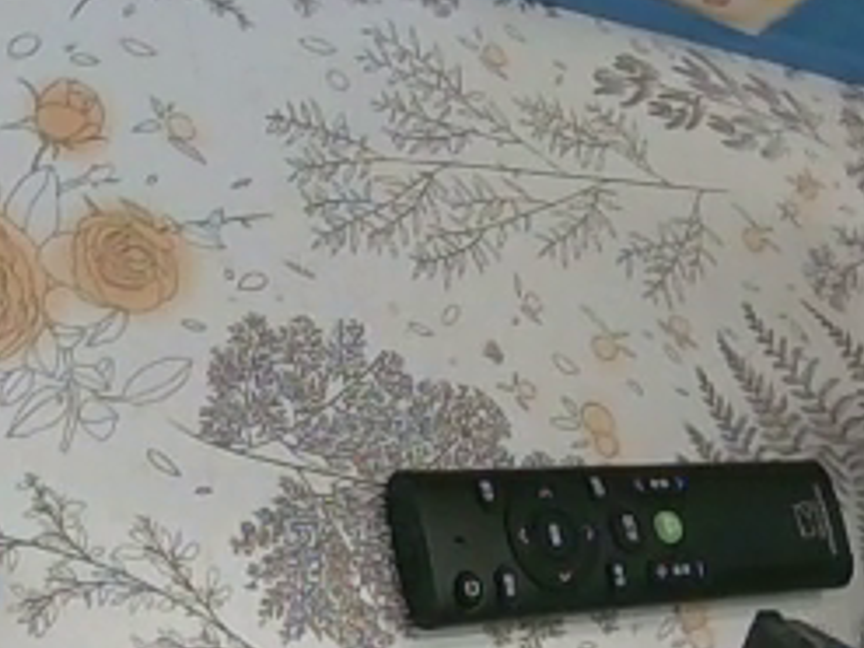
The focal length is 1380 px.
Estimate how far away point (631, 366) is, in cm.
40.1
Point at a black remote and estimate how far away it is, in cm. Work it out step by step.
Position in the image: (494, 541)
Opposite edges: (616, 472), (622, 605)
Apparent size = sqrt((622 - 616)^2 + (605 - 472)^2) = 133 px
Physical size: about 3.5 cm
Depth = focal length * physical size / apparent size = 1380 * 3.5 / 133 = 36.3 cm
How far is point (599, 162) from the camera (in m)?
0.423
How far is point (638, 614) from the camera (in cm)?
37.1
